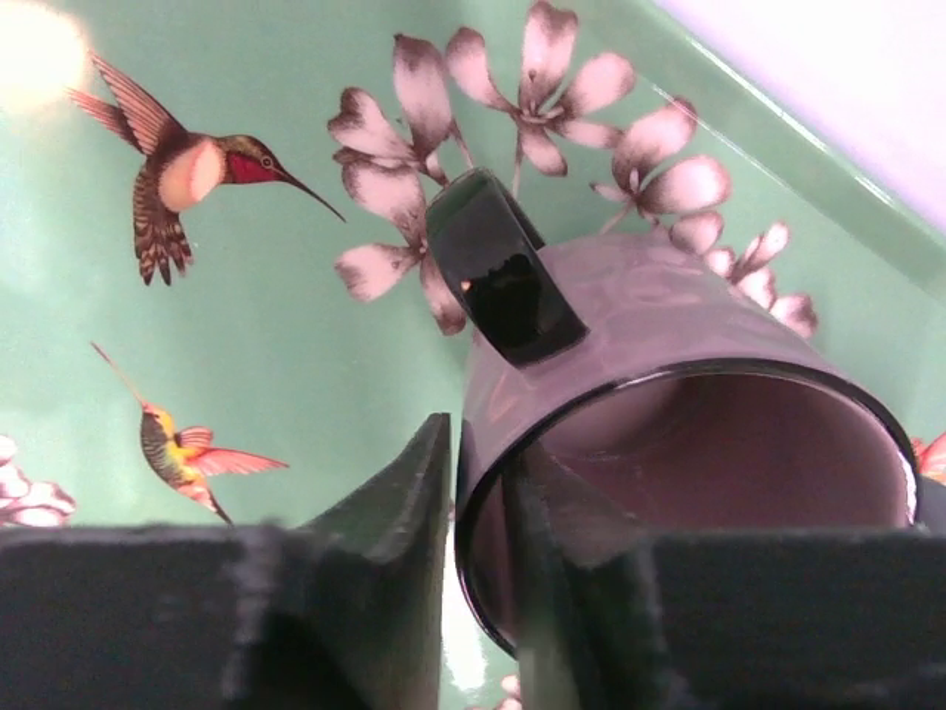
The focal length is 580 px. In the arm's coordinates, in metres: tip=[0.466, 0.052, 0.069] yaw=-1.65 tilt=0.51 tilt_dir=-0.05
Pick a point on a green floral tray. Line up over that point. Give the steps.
Green floral tray: at (300, 340)
Where the gripper would land: (474, 423)
Offset right in the picture ≈ -0.058 m
Offset up in the picture ≈ 0.007 m
Picture right, in the arm's axes = (cos(yaw), sin(yaw)) = (cos(-1.65), sin(-1.65)) = (-0.079, -0.997)
Picture up, in the arm's axes = (-sin(yaw), cos(yaw)) = (0.997, -0.079)
Move = offset right · picture right + offset up · picture up = -0.058 · (-0.079, -0.997) + 0.007 · (0.997, -0.079) = (0.012, 0.057) m
New position = tip + move = (0.466, 0.052) + (0.012, 0.057) = (0.478, 0.109) m
Length of the move = √(0.012² + 0.057²) = 0.058 m
Already lined up (within 0.02 m)? 0.058 ≥ 0.02, so no
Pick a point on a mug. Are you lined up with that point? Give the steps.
Mug: at (625, 370)
Where the gripper would land: (474, 423)
Offset right in the picture ≈ 0.026 m
Offset up in the picture ≈ 0.035 m
Picture right, in the arm's axes = (cos(yaw), sin(yaw)) = (cos(-1.65), sin(-1.65)) = (-0.079, -0.997)
Picture up, in the arm's axes = (-sin(yaw), cos(yaw)) = (0.997, -0.079)
Move = offset right · picture right + offset up · picture up = 0.026 · (-0.079, -0.997) + 0.035 · (0.997, -0.079) = (0.033, -0.029) m
New position = tip + move = (0.466, 0.052) + (0.033, -0.029) = (0.499, 0.023) m
Length of the move = √(0.033² + (-0.029)²) = 0.044 m
Lined up (within 0.02 m)? 0.044 ≥ 0.02, so no
